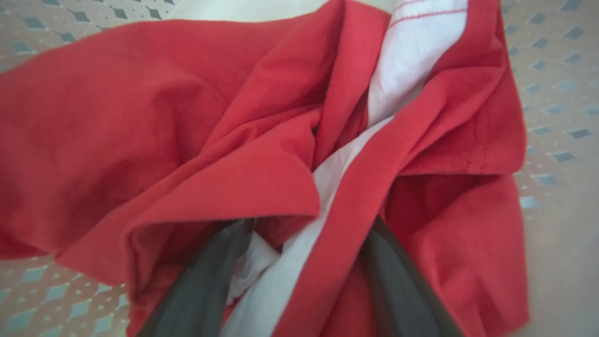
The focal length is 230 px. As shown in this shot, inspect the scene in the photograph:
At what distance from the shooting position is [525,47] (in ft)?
0.349

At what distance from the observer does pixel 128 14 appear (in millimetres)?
119

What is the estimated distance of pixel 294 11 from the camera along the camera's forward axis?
15.9cm

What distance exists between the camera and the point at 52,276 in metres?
0.100

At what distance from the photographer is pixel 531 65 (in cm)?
10.5

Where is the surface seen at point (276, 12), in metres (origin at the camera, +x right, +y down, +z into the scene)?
(-0.016, -0.121, 0.161)

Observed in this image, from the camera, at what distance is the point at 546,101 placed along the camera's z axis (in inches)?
3.86

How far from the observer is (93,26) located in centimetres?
10.8

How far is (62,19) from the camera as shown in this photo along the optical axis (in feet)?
0.313

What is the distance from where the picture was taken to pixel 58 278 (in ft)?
0.331
